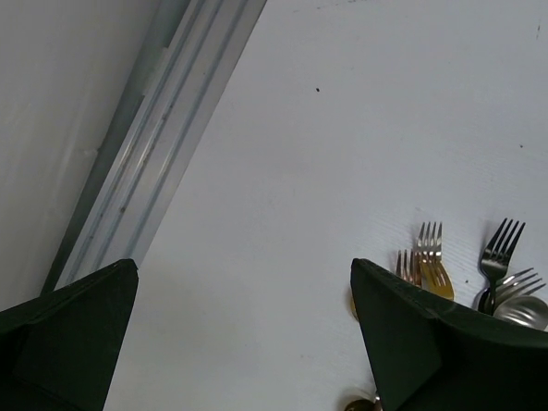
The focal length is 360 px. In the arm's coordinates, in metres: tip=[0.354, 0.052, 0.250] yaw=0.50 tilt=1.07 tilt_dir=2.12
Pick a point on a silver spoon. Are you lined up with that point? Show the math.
Silver spoon: pixel (524, 310)
Spot straight below the gripper: (270, 283)
Error right in the image ≈ 0.238 m
Error up in the image ≈ -0.027 m
Image right, in the arm's axes = (cos(yaw), sin(yaw)) = (cos(0.50), sin(0.50)) = (0.878, 0.479)
Image up, in the arm's axes = (-sin(yaw), cos(yaw)) = (-0.479, 0.878)
Move = error right · image right + error up · image up = 0.238 · (0.878, 0.479) + (-0.027) · (-0.479, 0.878) = (0.222, 0.090) m
Goal = tip + move = (0.354, 0.052) + (0.222, 0.090) = (0.576, 0.142) m
Distance to move = √(0.222² + 0.090²) = 0.240 m
Lined up (within 0.02 m)? 0.240 ≥ 0.02, so no
